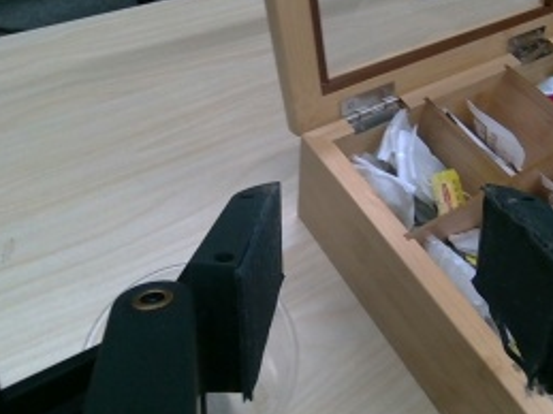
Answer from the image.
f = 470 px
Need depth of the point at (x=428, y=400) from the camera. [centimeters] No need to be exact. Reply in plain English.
Seen from the camera, the point at (x=428, y=400) lies at a depth of 23 cm.
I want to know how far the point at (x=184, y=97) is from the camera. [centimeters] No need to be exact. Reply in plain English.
Relative to the camera, the point at (x=184, y=97) sits at a depth of 38 cm.
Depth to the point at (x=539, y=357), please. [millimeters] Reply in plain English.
From the lens, the point at (x=539, y=357) is about 74 mm away.
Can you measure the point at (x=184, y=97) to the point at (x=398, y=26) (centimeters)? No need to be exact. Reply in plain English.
The distance of the point at (x=184, y=97) from the point at (x=398, y=26) is about 19 cm.
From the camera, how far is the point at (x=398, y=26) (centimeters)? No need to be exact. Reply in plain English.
The estimated depth of the point at (x=398, y=26) from the camera is 26 cm.
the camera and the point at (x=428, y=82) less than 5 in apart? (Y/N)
N
